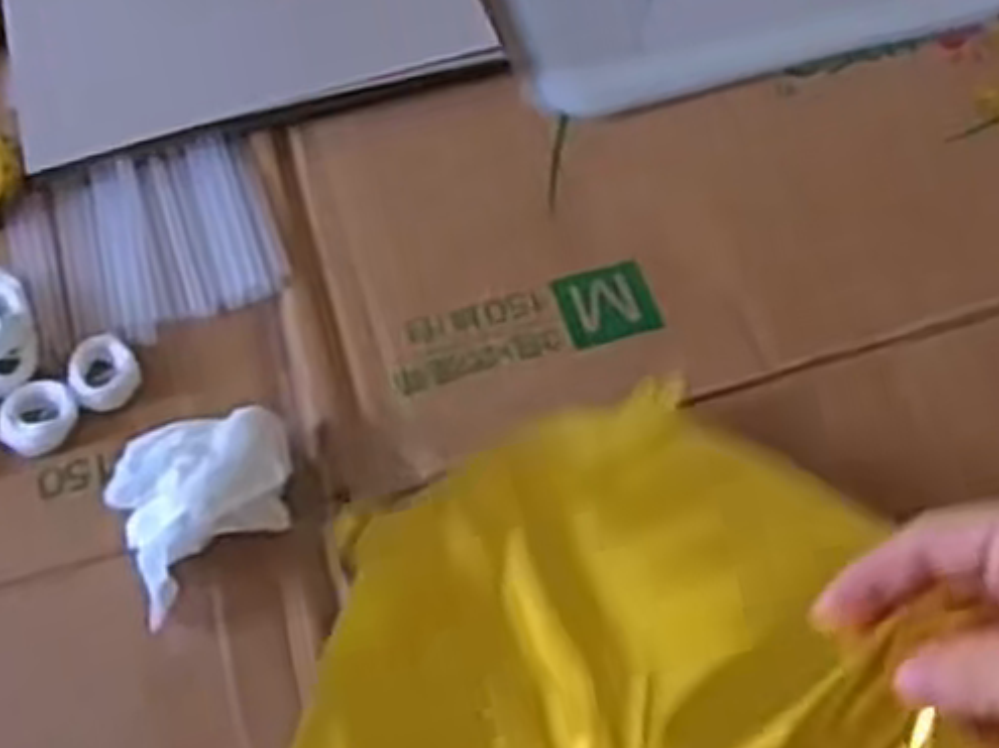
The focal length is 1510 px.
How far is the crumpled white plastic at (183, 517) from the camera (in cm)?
47.9
